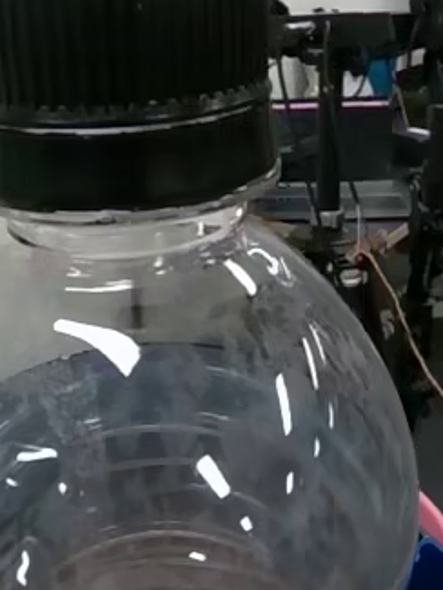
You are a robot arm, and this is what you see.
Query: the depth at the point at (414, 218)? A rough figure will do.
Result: Maybe 89 cm.
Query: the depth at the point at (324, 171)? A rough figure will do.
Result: Maybe 94 cm.
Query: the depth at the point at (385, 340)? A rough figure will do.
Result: Maybe 99 cm.
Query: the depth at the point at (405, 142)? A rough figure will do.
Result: Maybe 206 cm.
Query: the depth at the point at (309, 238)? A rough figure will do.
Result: Maybe 97 cm.
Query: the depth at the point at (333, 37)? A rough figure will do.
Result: Maybe 84 cm.
